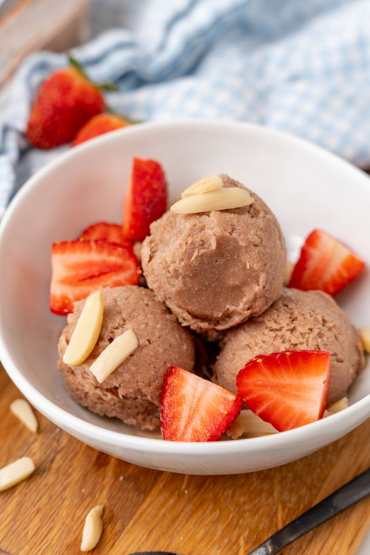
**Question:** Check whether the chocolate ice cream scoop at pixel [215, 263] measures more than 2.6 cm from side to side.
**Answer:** yes

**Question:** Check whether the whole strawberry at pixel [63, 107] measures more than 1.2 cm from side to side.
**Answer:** yes

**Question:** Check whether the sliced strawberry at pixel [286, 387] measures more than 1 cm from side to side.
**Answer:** yes

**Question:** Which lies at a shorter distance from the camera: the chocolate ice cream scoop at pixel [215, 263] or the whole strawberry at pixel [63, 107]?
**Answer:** chocolate ice cream scoop

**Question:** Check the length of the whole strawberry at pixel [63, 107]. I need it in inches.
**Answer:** 1.5

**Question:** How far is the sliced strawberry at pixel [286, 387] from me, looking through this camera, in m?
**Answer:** 0.217

